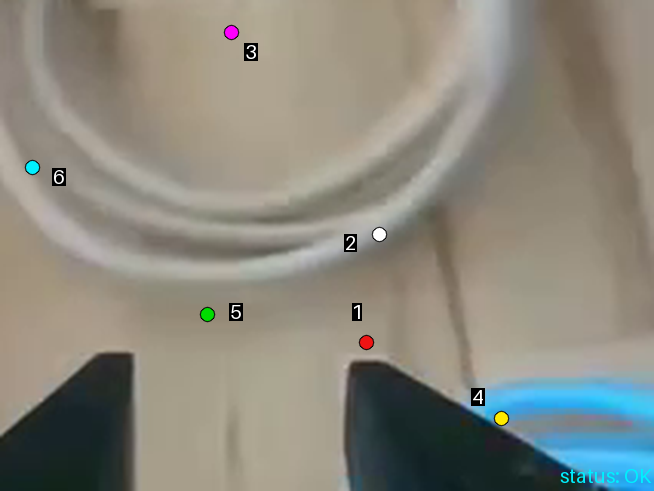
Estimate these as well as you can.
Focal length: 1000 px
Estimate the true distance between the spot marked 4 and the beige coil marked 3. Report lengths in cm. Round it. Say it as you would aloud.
thirteen centimetres
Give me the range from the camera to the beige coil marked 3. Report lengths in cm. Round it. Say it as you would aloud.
twenty-eight centimetres
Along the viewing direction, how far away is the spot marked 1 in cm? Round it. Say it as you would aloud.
twenty-four centimetres
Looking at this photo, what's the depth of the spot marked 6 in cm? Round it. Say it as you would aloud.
twenty-six centimetres
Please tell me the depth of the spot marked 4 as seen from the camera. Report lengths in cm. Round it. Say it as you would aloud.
twenty-two centimetres
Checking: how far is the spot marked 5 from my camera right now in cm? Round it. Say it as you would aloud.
twenty-five centimetres
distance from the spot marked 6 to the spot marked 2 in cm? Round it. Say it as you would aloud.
nine centimetres
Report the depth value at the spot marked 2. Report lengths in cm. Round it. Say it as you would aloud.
twenty-five centimetres
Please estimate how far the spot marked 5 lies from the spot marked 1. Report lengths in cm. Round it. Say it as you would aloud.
four centimetres
